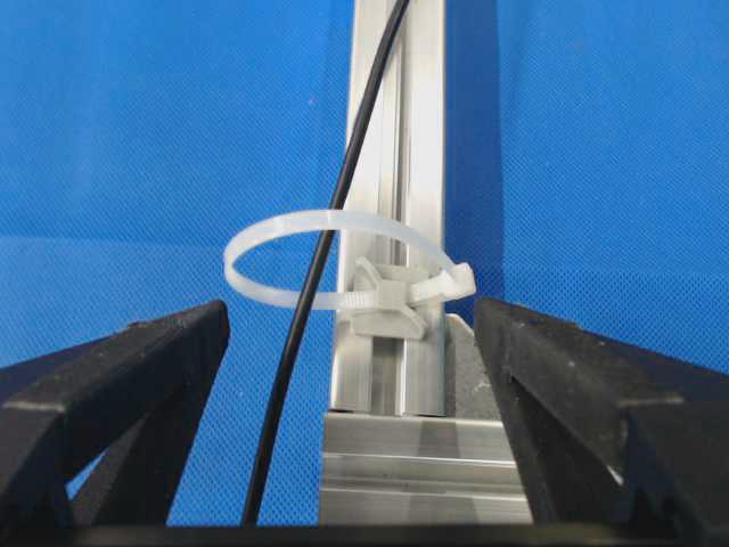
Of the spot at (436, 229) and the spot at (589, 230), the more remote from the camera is the spot at (589, 230).
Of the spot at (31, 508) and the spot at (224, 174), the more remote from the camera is the spot at (224, 174).
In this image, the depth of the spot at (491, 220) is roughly 239mm.
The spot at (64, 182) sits 242mm from the camera.
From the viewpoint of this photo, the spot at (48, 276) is 228mm away.
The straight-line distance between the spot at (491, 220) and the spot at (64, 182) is 140mm.
